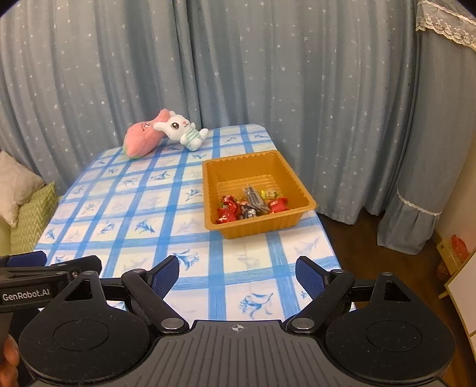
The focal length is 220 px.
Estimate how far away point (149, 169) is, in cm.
72.1
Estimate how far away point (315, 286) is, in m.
0.10
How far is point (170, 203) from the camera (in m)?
0.57
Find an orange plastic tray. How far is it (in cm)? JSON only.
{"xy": [297, 185], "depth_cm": 46.6}
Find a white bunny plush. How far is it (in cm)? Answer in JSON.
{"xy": [183, 131], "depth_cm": 74.5}
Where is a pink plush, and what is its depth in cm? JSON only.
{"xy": [141, 140], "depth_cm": 74.6}
